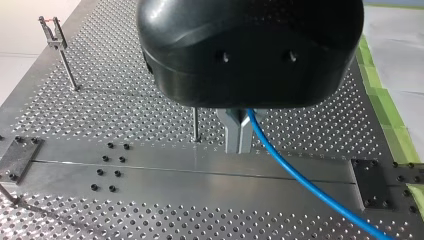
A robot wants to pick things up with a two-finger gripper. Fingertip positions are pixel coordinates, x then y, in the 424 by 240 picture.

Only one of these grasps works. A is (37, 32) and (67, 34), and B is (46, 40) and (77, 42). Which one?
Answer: A

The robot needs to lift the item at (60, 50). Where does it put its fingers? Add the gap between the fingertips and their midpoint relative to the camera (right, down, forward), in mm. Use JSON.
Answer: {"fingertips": [[35, 38], [71, 27]], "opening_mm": 67, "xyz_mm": [-299, -175, 568]}

